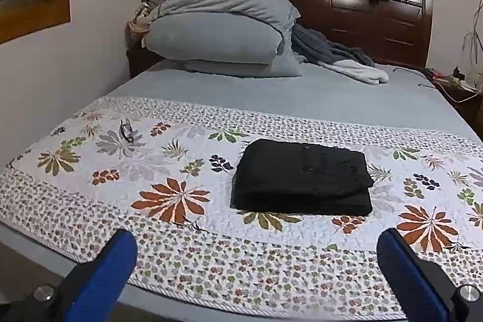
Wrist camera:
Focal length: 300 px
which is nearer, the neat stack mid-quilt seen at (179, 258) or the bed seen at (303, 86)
the neat stack mid-quilt
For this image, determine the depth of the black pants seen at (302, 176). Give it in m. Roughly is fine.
0.70 metres
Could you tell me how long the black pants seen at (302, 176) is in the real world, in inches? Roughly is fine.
14 inches
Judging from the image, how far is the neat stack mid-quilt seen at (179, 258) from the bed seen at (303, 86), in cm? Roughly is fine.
113 centimetres
